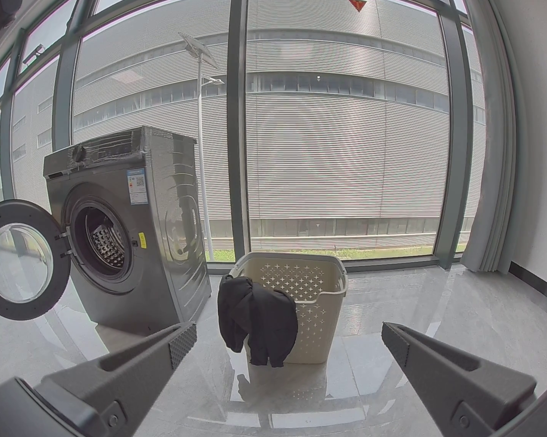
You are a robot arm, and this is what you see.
[request] Can you estimate how far the cream laundry basket at (314,284) is from the grey washing machine at (138,238) in m? Answer in a sentence.
[reply] That's roughly 0.678 meters.
[request] Can you estimate how far the spot at (173,242) is from the spot at (328,203) in m? Answer in a sentence.
[reply] That's roughly 0.897 meters.
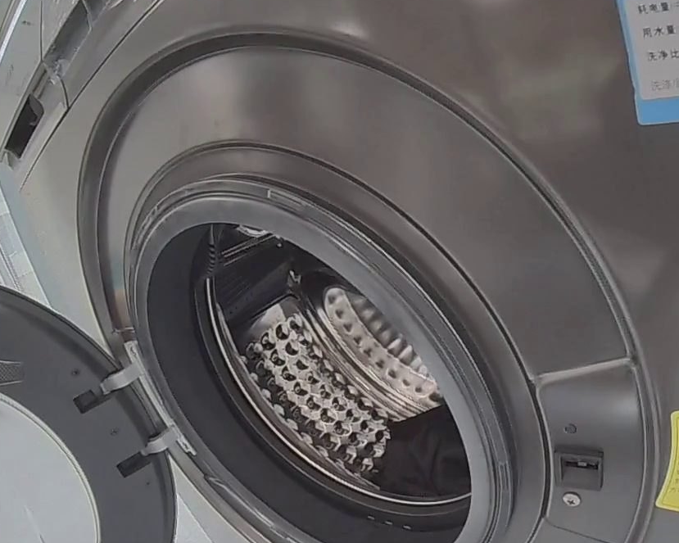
[request] Can you estimate how far the spot at (553,467) is from the spot at (619,488) in m? Answer in a sentence.
[reply] That's roughly 0.031 meters.
[request] Can you estimate how far the spot at (670,512) is from the spot at (396,36) in m? Answer in a sentence.
[reply] That's roughly 0.210 meters.
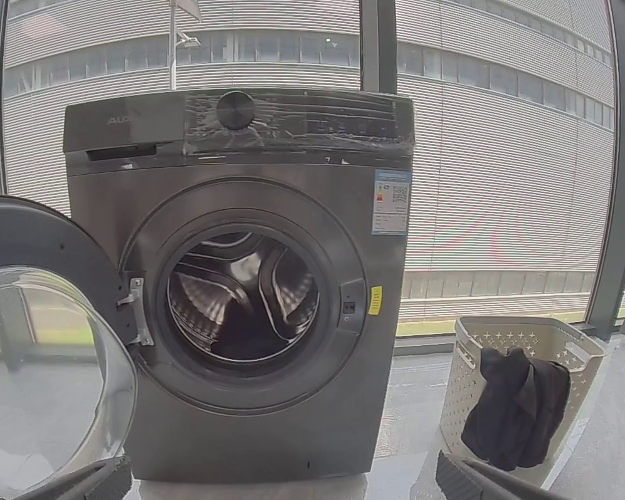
[request] Can you estimate how far the cream laundry basket at (551,331) is from the spot at (532,169) in m? Answer in a sentence.
[reply] That's roughly 0.806 meters.
[request] Can you estimate how far the spot at (335,390) is from the spot at (330,208) in m? Answer in a sentence.
[reply] That's roughly 0.355 meters.
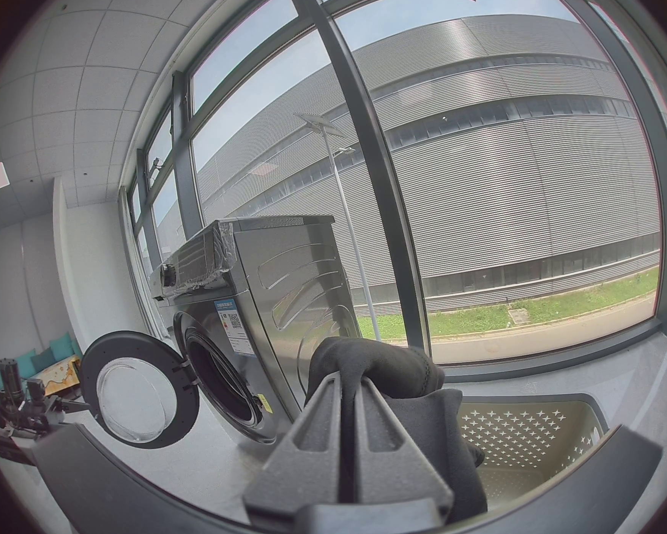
[request] Can you estimate how far the spot at (186,272) is from the spot at (278,130) in m? Answer in a sentence.
[reply] That's roughly 0.933 meters.
[request] Can you estimate how far the spot at (228,413) is from the spot at (463,381) in m? Answer in a sentence.
[reply] That's roughly 0.975 meters.
